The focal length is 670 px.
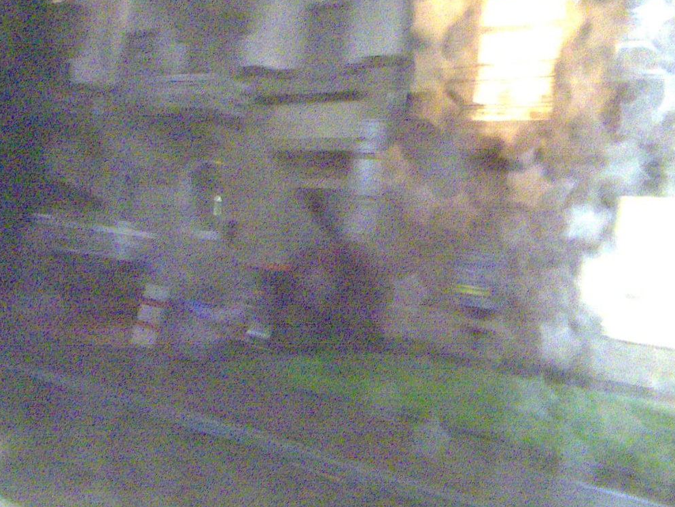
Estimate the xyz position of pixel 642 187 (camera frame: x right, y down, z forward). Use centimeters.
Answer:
(519, -110, 1091)

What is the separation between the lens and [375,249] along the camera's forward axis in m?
14.0

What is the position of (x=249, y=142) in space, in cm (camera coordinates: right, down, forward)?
(-205, -257, 1694)

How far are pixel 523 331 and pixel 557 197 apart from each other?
2457mm

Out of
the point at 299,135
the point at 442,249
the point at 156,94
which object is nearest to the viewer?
the point at 442,249

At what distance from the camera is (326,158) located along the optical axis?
1661 cm

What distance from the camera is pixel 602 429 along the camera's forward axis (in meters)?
6.42

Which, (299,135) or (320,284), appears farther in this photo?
(299,135)

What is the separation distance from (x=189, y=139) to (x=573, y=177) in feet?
35.0

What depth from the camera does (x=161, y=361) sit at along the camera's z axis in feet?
29.5

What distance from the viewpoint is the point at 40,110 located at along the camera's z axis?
47.2ft

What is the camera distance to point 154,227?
19101mm

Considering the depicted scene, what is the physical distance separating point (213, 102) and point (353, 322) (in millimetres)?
7799

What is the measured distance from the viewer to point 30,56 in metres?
14.2

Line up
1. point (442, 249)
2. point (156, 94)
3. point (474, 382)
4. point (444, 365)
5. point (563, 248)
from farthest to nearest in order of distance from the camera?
point (156, 94)
point (442, 249)
point (563, 248)
point (444, 365)
point (474, 382)

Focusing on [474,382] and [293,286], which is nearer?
[474,382]

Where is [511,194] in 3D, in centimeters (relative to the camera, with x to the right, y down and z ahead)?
(334, -109, 1257)

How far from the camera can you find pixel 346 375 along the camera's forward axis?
26.9 ft

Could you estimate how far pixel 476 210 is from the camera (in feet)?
42.8

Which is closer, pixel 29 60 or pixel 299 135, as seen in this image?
pixel 29 60

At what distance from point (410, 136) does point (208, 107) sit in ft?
20.5

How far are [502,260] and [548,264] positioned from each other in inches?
33.4

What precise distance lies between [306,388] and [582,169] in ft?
22.5
